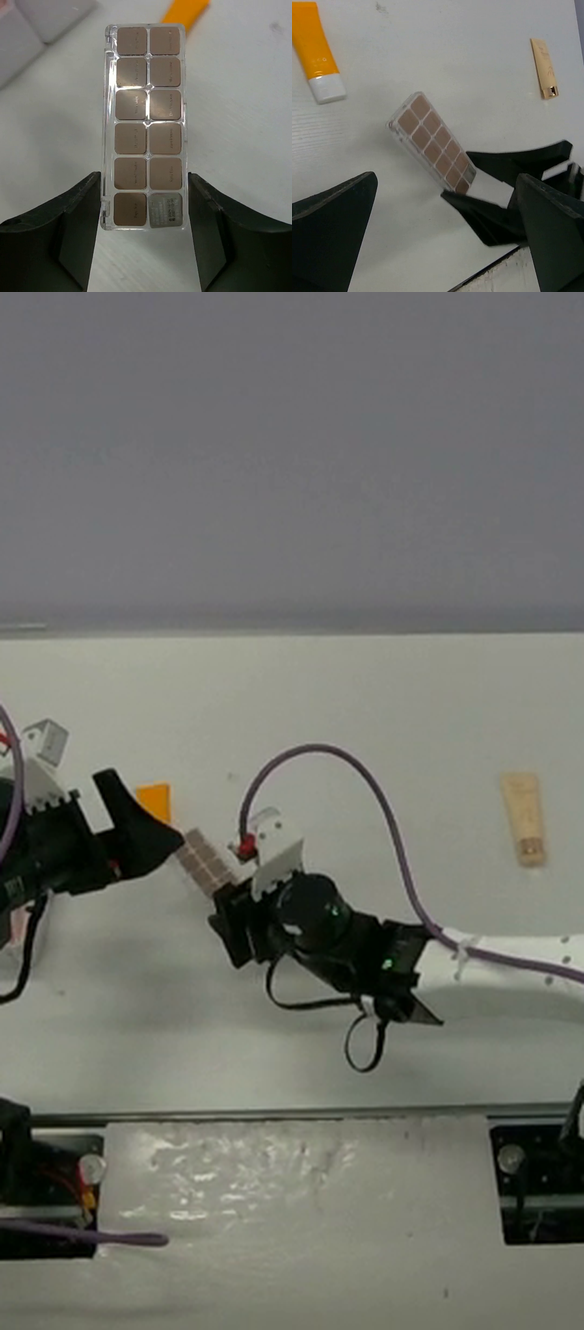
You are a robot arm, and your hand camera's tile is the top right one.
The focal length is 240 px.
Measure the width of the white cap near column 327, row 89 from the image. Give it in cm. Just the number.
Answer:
3.4
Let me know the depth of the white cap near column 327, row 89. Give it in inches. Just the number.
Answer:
10.7
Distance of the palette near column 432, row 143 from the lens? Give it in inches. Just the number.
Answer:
8.3
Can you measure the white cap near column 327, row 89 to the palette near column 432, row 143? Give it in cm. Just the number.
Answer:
15.3
